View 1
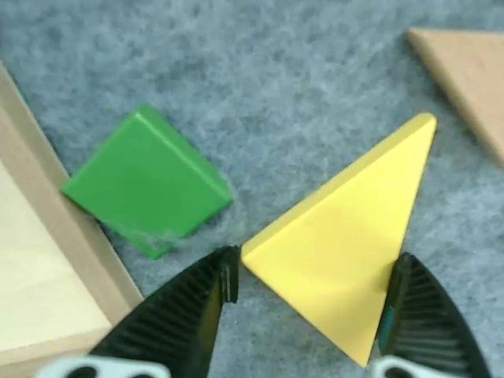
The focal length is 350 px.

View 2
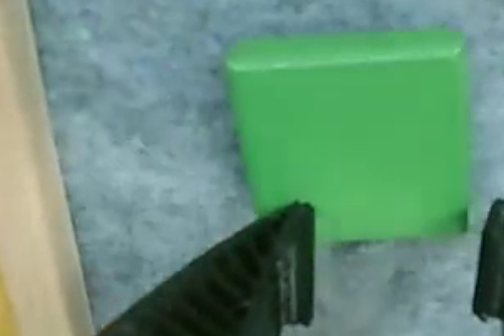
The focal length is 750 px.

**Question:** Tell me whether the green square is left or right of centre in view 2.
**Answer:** right

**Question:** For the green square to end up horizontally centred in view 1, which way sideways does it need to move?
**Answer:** right

